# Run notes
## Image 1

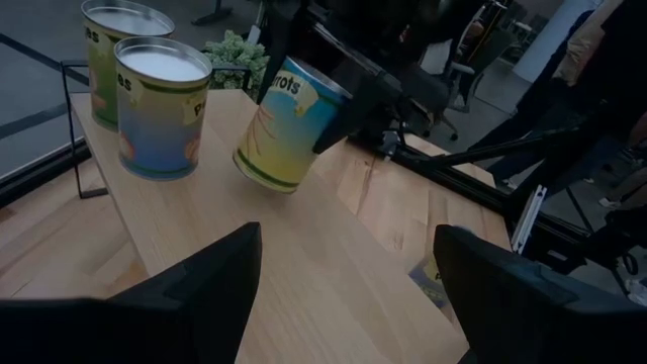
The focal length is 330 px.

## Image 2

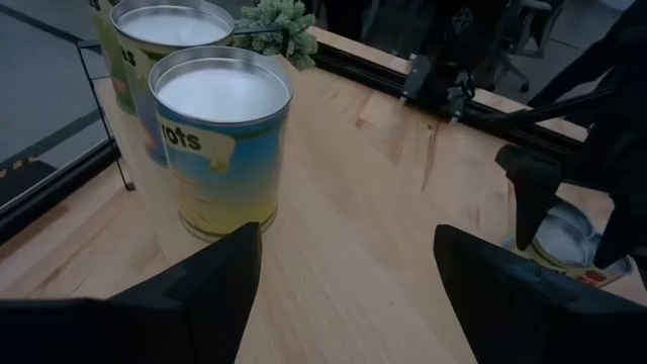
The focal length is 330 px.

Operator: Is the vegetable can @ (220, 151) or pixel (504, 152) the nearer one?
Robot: Of pixel (504, 152) and the vegetable can @ (220, 151), the one nearer the lens is the vegetable can @ (220, 151).
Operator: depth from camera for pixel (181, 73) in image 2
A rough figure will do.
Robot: Judging by eye, pixel (181, 73) in image 2 is 164 mm from the camera.
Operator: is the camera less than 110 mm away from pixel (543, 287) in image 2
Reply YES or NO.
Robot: YES
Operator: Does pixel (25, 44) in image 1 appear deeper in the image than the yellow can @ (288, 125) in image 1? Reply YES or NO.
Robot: YES
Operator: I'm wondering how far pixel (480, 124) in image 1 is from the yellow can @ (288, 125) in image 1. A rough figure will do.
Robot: From the yellow can @ (288, 125) in image 1 to pixel (480, 124) in image 1 it is 3636 mm.
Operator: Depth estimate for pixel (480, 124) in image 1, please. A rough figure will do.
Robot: Pixel (480, 124) in image 1 has a depth from the camera of 3439 mm.
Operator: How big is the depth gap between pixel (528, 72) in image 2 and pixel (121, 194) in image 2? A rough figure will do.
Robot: From the viewpoint, pixel (528, 72) in image 2 is farther than pixel (121, 194) in image 2 by approximately 2468 mm.
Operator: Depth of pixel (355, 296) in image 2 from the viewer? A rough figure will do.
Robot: Pixel (355, 296) in image 2 is at a depth of 208 mm.
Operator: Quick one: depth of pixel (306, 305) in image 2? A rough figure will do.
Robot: The camera is separated from pixel (306, 305) in image 2 by 197 mm.
